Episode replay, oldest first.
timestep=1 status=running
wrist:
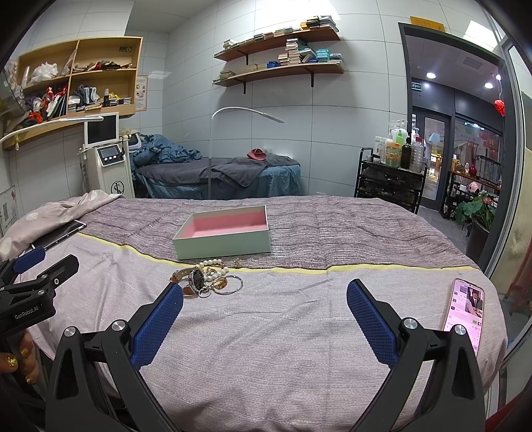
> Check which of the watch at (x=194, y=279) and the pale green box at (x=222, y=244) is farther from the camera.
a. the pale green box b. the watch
a
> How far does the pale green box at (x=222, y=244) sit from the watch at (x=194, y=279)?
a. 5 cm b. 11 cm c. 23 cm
b
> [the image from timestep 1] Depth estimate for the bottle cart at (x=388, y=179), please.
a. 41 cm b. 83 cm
b
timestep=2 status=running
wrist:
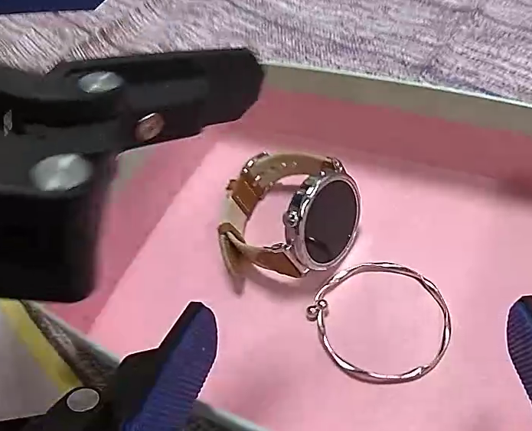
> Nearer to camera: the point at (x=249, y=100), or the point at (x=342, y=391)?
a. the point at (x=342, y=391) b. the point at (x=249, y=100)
b
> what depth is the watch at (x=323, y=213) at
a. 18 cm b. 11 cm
a
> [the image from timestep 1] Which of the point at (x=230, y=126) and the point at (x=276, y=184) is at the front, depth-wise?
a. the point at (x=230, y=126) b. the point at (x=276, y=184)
b
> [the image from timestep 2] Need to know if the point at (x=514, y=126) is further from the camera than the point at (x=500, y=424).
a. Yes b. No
a
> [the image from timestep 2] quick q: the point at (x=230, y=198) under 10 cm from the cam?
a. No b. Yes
a
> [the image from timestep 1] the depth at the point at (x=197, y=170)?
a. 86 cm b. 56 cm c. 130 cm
c
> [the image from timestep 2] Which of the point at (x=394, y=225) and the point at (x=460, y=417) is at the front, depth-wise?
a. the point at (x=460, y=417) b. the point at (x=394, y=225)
a
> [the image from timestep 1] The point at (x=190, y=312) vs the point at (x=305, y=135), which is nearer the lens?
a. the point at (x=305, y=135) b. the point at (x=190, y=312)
b
